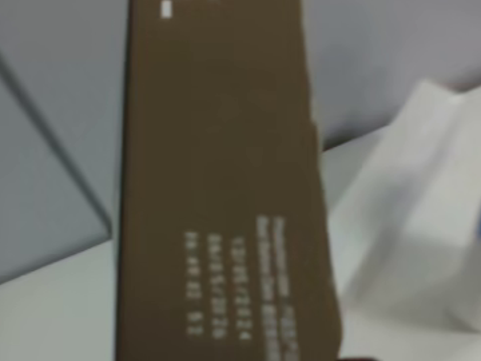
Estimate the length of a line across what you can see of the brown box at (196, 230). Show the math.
Real size ~ 2.9 cm
Edge pixels: (120, 230), (325, 230)
Apparent size = 325 - 120 = 205 px
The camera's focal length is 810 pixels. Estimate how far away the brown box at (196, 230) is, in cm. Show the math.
Depth = focal length * real size / apparent size = 810 * 2.9 / 205 = 11.5 cm
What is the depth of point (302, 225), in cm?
11.7
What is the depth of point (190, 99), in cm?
12.4
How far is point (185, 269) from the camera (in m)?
0.111
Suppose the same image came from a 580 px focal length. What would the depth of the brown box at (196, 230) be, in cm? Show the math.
Depth = focal length * real size / apparent size = 580 * 2.9 / 205 = 8.2 cm
